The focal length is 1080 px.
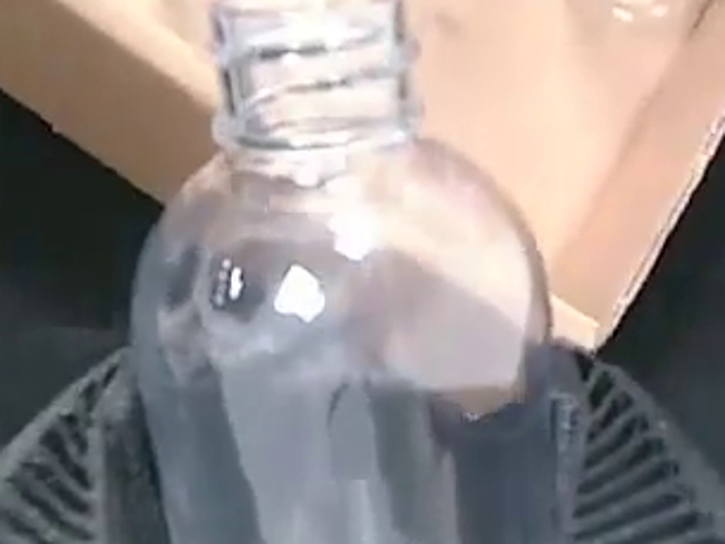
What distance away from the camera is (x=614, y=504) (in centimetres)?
9.7

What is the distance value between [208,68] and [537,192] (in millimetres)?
89

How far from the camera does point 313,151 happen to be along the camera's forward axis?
98mm

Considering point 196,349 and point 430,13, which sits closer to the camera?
point 196,349

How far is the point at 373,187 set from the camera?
0.099 metres

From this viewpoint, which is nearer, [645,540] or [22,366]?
[645,540]

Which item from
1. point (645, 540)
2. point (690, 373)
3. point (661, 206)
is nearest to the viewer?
point (645, 540)

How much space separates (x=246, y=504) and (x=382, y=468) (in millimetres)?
13

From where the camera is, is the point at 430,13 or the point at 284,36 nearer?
the point at 284,36

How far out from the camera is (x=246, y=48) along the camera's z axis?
9.6cm

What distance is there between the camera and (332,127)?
98mm

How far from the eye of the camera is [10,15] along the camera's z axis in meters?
0.187

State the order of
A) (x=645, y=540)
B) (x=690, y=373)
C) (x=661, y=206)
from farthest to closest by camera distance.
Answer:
(x=690, y=373), (x=661, y=206), (x=645, y=540)

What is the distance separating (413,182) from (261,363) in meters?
0.022

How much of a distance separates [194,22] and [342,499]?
15.3 centimetres

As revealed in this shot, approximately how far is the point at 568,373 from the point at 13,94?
14.6 cm

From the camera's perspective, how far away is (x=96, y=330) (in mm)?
205

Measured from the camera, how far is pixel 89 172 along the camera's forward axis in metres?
0.215

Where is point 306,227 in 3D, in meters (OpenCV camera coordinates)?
(-0.005, -0.004, 0.098)

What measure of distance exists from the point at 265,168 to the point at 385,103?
1.3cm

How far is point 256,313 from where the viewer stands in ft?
0.322

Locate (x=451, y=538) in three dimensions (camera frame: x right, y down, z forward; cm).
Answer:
(0.9, 2.6, 10.6)

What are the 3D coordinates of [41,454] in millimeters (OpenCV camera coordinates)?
(-30, 17, 103)
